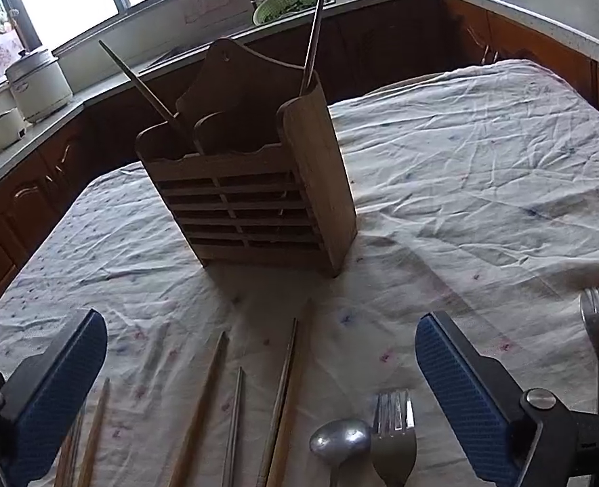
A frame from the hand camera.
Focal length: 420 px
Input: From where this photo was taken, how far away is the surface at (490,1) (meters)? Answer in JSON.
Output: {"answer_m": 0.724}
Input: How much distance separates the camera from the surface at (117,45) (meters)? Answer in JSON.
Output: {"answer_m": 1.887}
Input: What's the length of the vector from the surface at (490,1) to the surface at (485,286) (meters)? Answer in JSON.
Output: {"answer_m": 0.765}
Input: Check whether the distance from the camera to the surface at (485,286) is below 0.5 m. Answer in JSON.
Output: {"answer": true}
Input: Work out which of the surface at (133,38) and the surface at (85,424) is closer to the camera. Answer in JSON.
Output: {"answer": "surface at (85,424)"}
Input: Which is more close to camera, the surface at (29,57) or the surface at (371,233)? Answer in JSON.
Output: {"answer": "surface at (371,233)"}
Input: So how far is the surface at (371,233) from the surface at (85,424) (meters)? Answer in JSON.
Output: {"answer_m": 0.282}
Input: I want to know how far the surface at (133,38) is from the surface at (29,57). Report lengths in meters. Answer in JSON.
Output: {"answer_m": 0.597}
